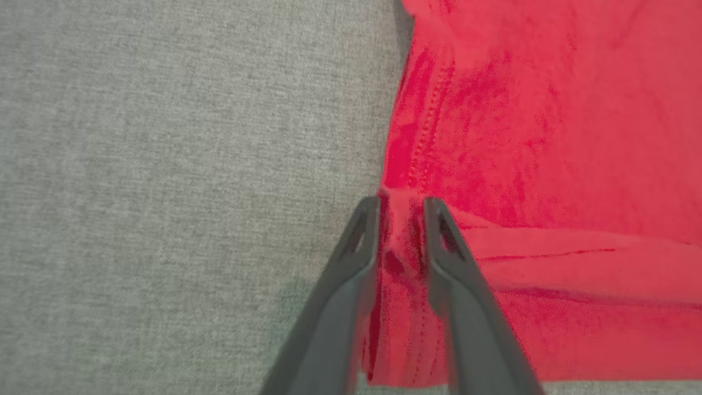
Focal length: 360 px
Input: Distance from camera to the spot at (x=165, y=139): does it exceed 30 cm?
Output: no
Input: Tell me the distance from the viewpoint to the spot at (x=181, y=106). Answer in cm. Roughly is fine. Leave out the unit.
Output: 13
Input: What's the camera's distance to the spot at (x=170, y=376)? Answer in cm. Roughly is fine. Leave out the unit.
Output: 11
Input: Tell me how far into the scene the spot at (x=224, y=281) sits, measured from the camera. Answer in cm. Roughly is fine. Leave out the unit.
Output: 12
Input: distance camera the spot at (x=354, y=25)
Answer in cm. Roughly is fine. Leave out the unit.
Output: 14
Input: How far away does the spot at (x=610, y=49) sit from the point where this was shot? Answer in cm. Roughly is fine. Leave out the unit.
Output: 15
Input: Depth to the spot at (x=415, y=9), please. Answer in cm. Roughly is fine. Leave out the unit.
Output: 14
